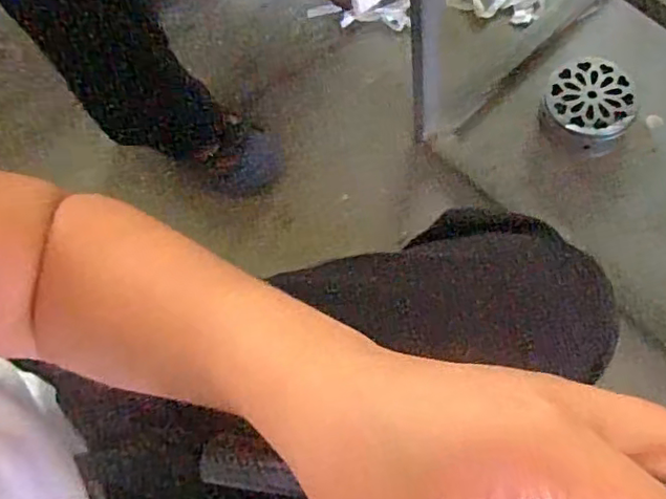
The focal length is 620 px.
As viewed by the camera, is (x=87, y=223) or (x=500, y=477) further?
(x=87, y=223)

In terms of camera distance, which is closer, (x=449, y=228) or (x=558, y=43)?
(x=449, y=228)

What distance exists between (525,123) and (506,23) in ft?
0.652

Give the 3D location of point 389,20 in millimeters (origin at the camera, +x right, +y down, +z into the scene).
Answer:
(97, -368, 973)

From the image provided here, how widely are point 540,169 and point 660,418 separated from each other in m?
0.770

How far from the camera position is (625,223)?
847 mm

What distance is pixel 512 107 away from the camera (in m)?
0.886

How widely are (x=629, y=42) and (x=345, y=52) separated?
1.472ft

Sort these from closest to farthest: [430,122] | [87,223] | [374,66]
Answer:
[87,223] → [430,122] → [374,66]

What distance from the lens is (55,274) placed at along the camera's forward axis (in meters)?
0.301

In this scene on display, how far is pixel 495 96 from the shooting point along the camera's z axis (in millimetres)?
901

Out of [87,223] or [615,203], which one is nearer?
[87,223]

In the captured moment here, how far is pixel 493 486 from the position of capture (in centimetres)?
15.2

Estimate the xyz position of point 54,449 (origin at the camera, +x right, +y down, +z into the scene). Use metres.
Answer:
(-0.143, 0.106, 0.373)

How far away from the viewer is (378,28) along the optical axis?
0.983m

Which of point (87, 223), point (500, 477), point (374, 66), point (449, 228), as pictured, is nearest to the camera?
point (500, 477)

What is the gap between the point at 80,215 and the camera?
31.4cm

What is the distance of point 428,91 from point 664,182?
385mm

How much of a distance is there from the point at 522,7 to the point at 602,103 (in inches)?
9.44

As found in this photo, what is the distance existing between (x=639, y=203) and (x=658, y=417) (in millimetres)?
780

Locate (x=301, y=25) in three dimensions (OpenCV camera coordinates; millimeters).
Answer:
(-43, -376, 1044)

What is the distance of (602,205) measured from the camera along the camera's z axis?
0.860 m

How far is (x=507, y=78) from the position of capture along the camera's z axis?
921mm
